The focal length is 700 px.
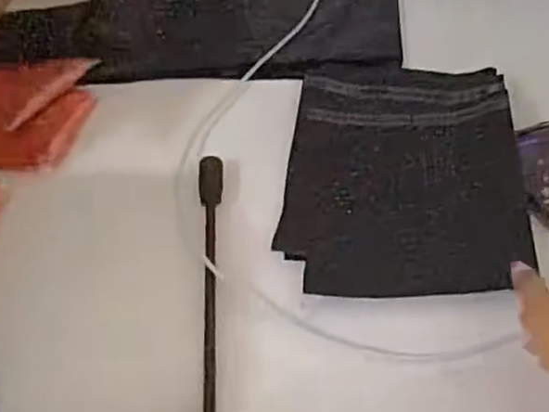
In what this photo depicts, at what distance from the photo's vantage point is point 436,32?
0.82 m

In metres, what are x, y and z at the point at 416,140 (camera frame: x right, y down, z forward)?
(0.135, -0.062, 0.665)

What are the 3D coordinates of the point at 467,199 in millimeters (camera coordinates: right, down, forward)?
(171, -5, 623)

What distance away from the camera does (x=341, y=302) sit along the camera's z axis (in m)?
0.57

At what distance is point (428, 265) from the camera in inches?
22.98

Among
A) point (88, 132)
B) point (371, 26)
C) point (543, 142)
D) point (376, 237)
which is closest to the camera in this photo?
point (376, 237)

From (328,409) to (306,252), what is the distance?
0.456ft

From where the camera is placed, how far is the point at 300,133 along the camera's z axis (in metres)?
0.69

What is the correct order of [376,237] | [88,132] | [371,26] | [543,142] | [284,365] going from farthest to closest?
[371,26]
[88,132]
[543,142]
[376,237]
[284,365]

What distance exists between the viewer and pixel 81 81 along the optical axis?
0.78 m

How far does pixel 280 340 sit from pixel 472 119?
0.946 feet

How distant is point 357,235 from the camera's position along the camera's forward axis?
23.84 inches

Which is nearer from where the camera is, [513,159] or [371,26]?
[513,159]

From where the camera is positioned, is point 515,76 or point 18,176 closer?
point 18,176

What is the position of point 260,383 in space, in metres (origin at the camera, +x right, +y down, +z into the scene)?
(-0.011, 0.136, 0.534)

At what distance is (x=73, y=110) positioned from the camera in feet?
2.47

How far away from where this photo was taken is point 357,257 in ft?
1.95

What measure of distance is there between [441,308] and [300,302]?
0.11 m

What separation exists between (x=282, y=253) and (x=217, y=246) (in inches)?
2.29

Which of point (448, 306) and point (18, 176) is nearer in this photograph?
point (448, 306)

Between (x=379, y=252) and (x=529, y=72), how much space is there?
1.000ft

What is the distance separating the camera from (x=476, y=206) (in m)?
0.62

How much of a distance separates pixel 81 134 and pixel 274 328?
316mm
